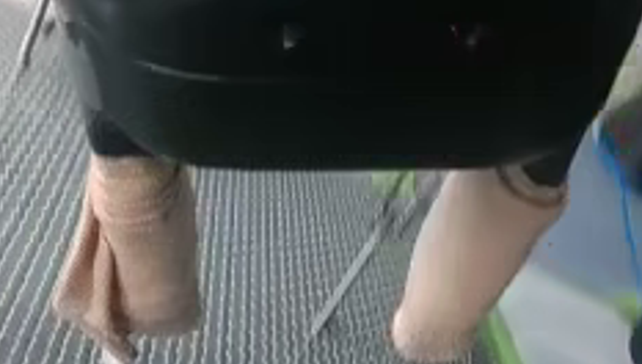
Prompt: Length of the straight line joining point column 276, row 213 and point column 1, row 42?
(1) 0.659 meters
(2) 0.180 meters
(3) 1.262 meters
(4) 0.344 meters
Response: 4

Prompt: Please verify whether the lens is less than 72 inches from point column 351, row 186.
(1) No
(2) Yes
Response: 2

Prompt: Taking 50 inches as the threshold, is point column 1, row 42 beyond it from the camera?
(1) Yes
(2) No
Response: 2

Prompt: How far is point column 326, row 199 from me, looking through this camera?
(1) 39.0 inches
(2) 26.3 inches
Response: 1

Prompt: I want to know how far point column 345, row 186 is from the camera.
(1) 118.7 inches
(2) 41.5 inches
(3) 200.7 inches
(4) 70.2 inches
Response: 2

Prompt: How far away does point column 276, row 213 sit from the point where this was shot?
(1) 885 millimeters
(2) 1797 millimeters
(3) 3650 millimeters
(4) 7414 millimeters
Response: 1

